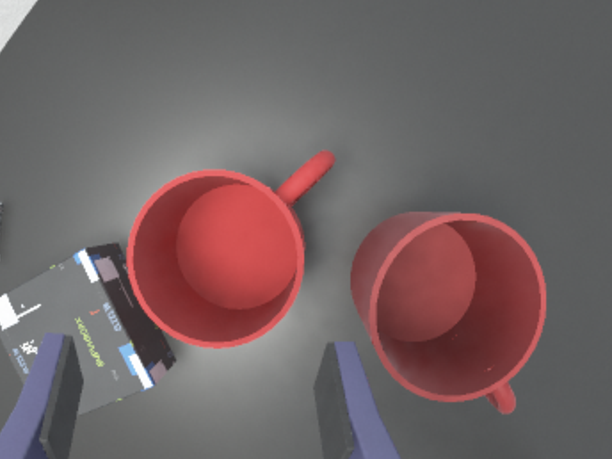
| more remote of the mug at x=221, y=253 and the box at x=95, y=322 | the mug |
| the spot at pixel x=500, y=13 depth (from camera) | 32cm |
| the spot at pixel x=534, y=217 distance from lens | 33cm |
| depth of the spot at pixel x=474, y=127 | 32cm |
| the spot at pixel x=523, y=159 distance from lens | 32cm |
